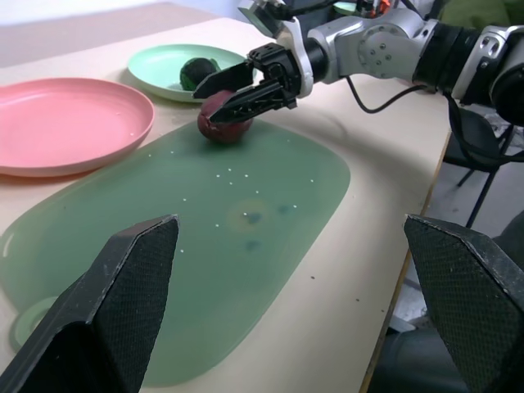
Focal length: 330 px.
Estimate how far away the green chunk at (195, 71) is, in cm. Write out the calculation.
Real size ≈ 5.2 cm
Opposite edges: (181, 83), (212, 58)
Apparent size = √((212 − 181)² + (83 − 58)²) = 40 px
Distance from the camera = focal length × real size / apparent size = 330 × 5.2 / 40 = 42.9 cm
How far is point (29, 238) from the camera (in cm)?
24.0
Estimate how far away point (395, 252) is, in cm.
28.1
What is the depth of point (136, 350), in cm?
6.9
